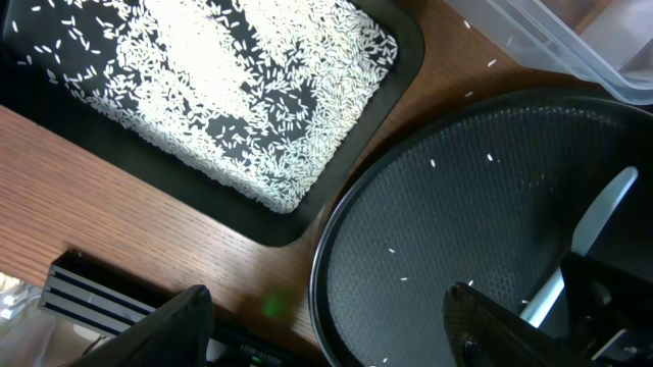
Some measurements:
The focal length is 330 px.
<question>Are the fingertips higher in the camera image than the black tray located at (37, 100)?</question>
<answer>No.</answer>
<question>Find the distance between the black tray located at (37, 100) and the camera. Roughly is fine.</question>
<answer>9 inches.</answer>
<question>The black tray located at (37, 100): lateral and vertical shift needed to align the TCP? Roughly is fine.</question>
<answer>Left: 8 inches, up: 1 inch.</answer>
